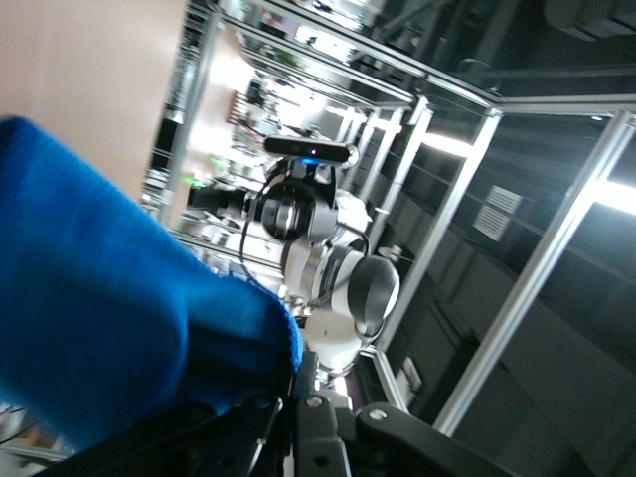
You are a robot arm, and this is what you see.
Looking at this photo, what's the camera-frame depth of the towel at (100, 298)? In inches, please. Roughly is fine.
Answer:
Close to 5 inches.
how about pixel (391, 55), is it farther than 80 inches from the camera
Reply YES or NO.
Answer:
NO
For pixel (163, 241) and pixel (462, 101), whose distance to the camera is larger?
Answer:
Pixel (462, 101), by depth.
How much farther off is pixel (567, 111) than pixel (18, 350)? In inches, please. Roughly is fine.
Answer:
Just about 36 inches.
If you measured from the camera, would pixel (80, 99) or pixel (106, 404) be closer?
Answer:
Pixel (106, 404) is in front.
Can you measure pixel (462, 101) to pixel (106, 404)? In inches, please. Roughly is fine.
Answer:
I get 61 inches.
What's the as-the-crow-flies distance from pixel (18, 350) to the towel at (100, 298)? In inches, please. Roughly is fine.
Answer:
Estimated: 1 inch.
